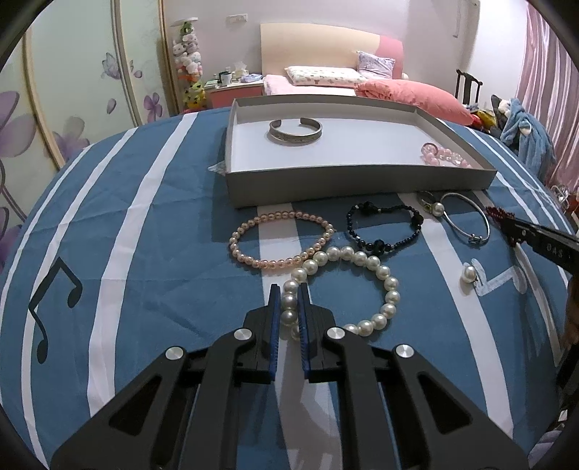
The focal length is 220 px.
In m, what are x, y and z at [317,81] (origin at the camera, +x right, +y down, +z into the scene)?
(0.221, -1.199, 1.435)

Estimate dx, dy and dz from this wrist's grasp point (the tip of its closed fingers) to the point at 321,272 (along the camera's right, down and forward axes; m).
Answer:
(0.021, -0.011, 0.008)

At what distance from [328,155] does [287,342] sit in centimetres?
19.0

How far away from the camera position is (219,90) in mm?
1506

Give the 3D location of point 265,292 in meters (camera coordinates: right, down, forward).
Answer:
(-0.014, 0.034, 0.129)

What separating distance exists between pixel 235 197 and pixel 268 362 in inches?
4.91

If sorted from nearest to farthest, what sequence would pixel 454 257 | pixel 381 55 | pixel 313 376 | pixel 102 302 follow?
pixel 313 376 < pixel 102 302 < pixel 454 257 < pixel 381 55

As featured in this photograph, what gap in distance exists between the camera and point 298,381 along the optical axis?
9.7 centimetres

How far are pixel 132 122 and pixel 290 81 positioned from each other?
1.261m

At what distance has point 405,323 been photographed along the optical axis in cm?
11.5

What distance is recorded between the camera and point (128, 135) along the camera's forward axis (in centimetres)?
30.5

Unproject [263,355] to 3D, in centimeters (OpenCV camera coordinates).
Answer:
(-0.9, 4.2, 6.9)

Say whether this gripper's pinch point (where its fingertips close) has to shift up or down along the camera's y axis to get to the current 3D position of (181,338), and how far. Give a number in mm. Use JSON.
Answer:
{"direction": "down", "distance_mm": 25}

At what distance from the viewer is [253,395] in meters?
0.091

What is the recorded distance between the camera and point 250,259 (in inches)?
5.53

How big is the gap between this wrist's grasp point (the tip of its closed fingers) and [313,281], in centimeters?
1.7

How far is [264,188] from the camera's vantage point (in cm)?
16.1

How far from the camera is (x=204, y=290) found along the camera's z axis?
5.05 inches

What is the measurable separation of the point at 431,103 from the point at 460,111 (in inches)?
10.17

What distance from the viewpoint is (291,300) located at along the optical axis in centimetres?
12.3

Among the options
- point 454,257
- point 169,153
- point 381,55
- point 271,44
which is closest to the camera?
point 454,257

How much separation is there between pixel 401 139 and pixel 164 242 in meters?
0.319

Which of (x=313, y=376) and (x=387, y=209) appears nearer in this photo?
(x=313, y=376)

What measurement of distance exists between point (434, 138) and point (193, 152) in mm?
366

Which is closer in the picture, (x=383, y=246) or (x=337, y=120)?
(x=383, y=246)

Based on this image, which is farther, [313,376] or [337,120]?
[337,120]

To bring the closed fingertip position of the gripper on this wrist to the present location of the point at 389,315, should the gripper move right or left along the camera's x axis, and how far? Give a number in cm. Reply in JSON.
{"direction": "right", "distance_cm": 5.9}
